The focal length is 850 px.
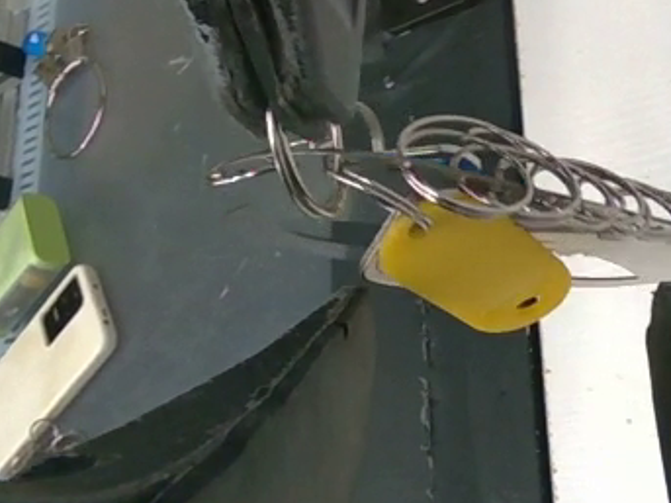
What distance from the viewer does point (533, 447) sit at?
390mm

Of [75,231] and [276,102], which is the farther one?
[75,231]

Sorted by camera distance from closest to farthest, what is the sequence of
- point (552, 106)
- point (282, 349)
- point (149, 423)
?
point (149, 423)
point (282, 349)
point (552, 106)

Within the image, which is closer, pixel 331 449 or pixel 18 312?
pixel 331 449

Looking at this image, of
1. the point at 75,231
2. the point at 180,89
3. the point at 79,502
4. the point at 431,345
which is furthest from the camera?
the point at 75,231

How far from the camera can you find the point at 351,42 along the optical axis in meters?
0.11

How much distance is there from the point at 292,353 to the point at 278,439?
0.02 metres

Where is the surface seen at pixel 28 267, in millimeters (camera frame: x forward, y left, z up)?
(694, 223, -10)

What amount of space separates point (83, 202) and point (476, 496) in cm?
43.0

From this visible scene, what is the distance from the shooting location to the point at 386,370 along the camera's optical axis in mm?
461

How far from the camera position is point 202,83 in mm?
630

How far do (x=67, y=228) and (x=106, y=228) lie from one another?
0.175ft

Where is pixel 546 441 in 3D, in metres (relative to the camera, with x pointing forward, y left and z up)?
(0.385, -0.098, -0.088)

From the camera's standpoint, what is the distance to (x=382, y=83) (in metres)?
0.50

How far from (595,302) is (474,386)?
78mm

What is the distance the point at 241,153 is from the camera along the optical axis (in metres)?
0.59

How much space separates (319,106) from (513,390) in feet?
1.04

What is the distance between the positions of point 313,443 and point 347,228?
0.40m

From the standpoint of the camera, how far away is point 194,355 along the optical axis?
582 millimetres

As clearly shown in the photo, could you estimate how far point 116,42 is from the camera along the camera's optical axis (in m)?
0.72

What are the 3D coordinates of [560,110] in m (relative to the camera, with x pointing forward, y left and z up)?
(0.410, -0.113, 0.071)

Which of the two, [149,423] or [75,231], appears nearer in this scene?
[149,423]

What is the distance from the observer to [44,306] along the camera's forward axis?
2.292ft
